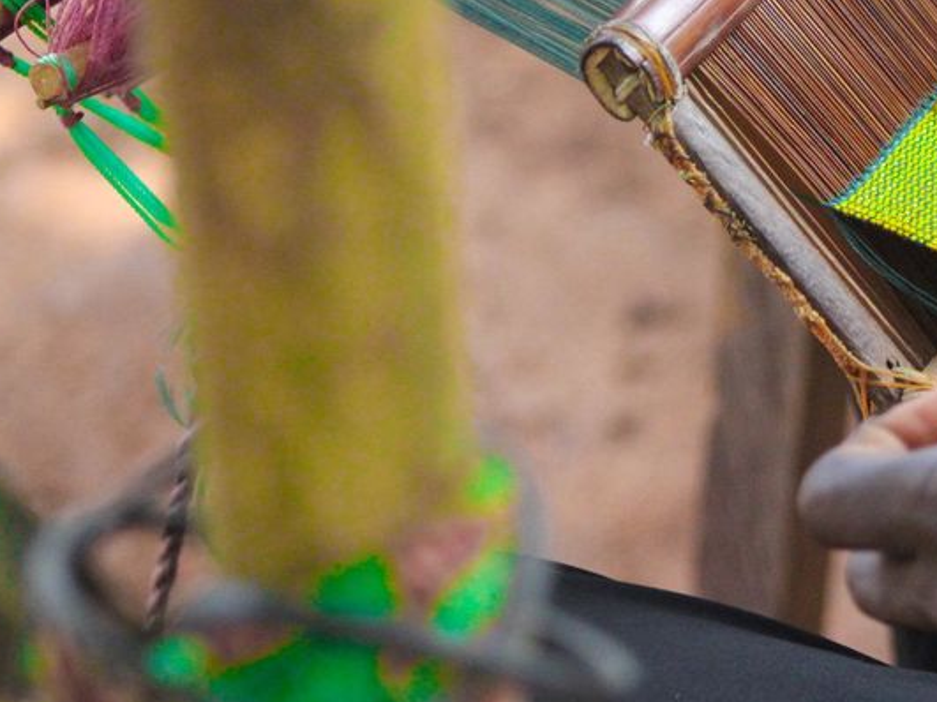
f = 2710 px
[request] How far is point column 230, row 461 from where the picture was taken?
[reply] 556 millimeters.
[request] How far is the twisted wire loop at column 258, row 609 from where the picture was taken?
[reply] 560 millimeters.
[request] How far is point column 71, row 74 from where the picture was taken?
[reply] 992 millimeters.
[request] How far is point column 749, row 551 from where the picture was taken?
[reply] 1459 millimeters.
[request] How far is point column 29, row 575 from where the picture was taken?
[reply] 543 millimeters.
